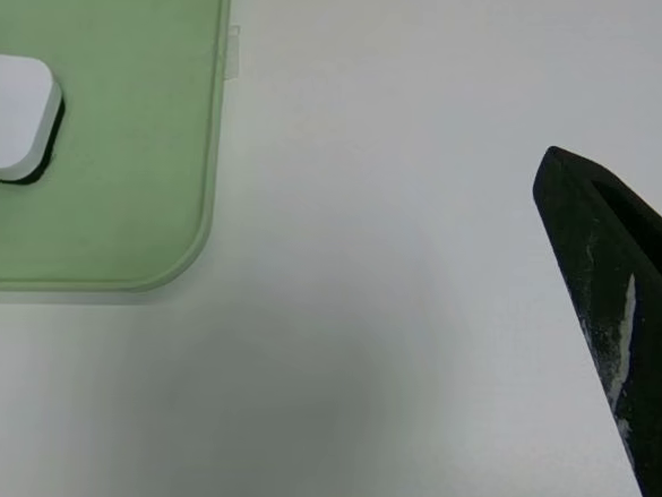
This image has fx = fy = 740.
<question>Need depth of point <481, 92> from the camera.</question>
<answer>Looks like 32.6 centimetres.</answer>
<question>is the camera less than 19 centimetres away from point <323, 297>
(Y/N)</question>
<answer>N</answer>
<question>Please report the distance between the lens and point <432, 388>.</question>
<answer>The depth is 28.6 centimetres.</answer>
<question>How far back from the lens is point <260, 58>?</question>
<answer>Somewhere near 34.7 centimetres.</answer>
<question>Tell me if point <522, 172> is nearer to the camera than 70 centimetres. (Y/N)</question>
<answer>Y</answer>
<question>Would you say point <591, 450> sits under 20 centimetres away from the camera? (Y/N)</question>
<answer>N</answer>
